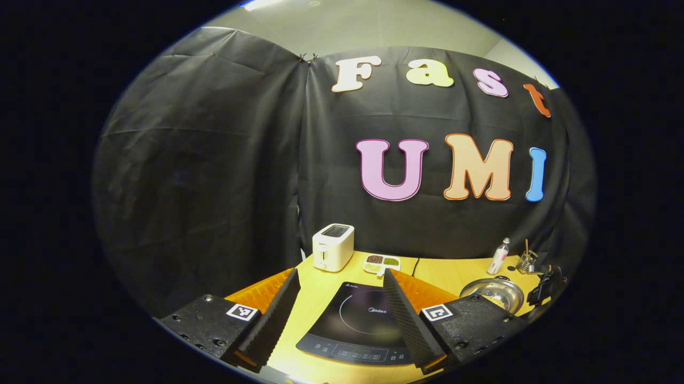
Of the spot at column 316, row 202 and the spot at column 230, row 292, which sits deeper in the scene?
spot at column 316, row 202
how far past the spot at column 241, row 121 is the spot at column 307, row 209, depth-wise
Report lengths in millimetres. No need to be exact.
385
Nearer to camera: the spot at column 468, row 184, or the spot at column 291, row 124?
spot at column 468, row 184
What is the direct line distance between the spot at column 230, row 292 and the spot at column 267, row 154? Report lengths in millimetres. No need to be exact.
736
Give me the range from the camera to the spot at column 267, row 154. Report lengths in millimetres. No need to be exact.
701
